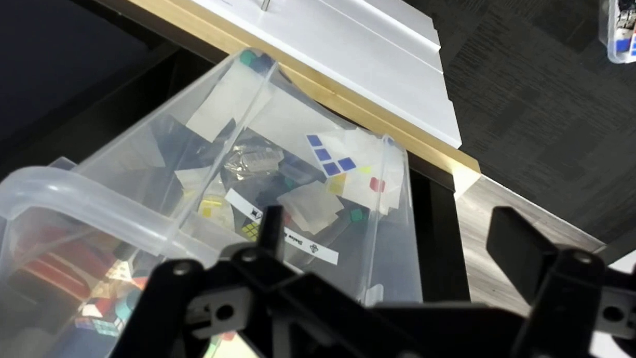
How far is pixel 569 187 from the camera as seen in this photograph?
4.854ft

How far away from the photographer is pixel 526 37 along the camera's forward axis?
3.974 ft

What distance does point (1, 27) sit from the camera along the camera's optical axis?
1.140 ft

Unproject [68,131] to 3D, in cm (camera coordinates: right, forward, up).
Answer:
(-19.6, 29.9, 3.7)

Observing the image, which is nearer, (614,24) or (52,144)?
(52,144)

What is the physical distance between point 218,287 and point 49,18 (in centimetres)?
41.6

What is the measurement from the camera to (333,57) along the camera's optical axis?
21.64 inches

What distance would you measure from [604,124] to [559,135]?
137 mm

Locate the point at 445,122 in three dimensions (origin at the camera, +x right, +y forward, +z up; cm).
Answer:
(19.0, 57.1, 8.5)

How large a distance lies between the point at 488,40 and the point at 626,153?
0.664 meters

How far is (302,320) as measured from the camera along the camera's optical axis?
0.086 metres

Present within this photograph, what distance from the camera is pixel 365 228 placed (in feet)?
1.069

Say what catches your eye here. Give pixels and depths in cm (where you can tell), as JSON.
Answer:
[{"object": "crinkly silver packet", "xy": [254, 160], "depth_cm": 32.4}, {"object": "white label", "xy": [312, 246], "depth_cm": 28.1}, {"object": "little puzzle cube", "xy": [251, 230]}, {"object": "dark carpet", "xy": [500, 97], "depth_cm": 133.4}]

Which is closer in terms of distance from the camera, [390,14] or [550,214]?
[390,14]

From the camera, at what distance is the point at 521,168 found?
147.1cm

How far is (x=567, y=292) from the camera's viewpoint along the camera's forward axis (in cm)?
9.3

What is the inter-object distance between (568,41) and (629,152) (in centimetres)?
49.0

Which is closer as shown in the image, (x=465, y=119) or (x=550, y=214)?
(x=465, y=119)
